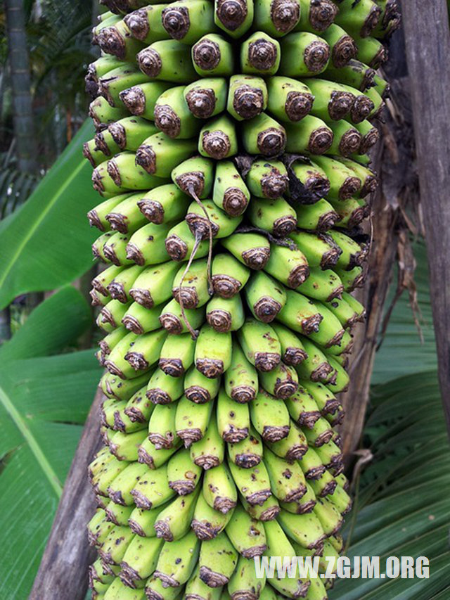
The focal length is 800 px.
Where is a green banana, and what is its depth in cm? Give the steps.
Location: (283, 551)
Opposite edges: (270, 521), (294, 597)
Apparent size = sqrt((294 - 270)^2 + (597 - 521)^2) = 80 px
Physical size ≈ 7.0 cm
Depth = focal length * physical size / apparent size = 800 * 7.0 / 80 = 70.0 cm
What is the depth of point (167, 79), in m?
0.692
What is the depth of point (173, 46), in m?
0.682
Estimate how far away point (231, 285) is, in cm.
67.7
